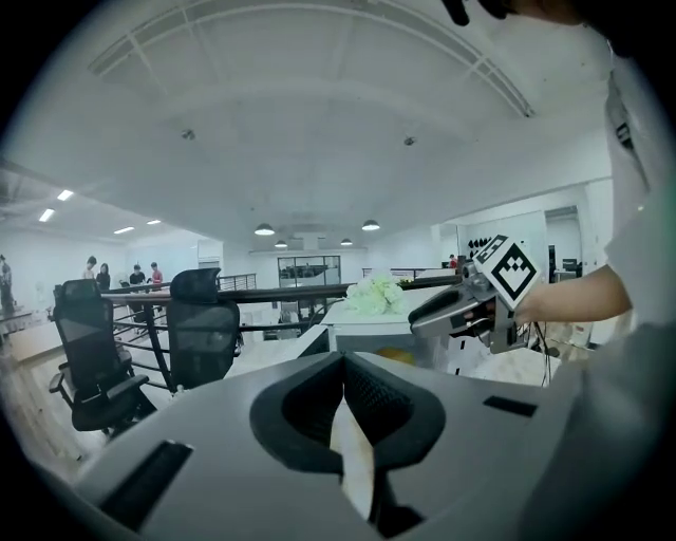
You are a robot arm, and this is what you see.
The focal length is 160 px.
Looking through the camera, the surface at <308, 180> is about 134.7 inches away.
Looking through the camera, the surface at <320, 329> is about 12.9 inches away.
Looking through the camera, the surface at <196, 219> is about 120.8 inches away.
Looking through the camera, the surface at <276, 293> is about 34.4 inches away.
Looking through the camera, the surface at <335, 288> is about 38.1 inches away.
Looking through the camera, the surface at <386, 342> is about 13.4 inches away.
